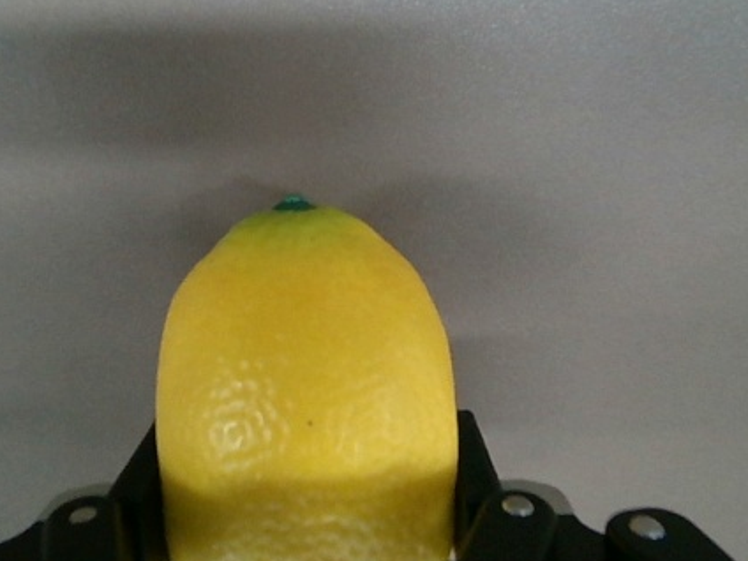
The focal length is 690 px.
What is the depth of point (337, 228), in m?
0.140
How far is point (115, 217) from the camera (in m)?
0.168
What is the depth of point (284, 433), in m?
0.114
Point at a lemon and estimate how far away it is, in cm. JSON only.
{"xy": [307, 433], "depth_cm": 11.4}
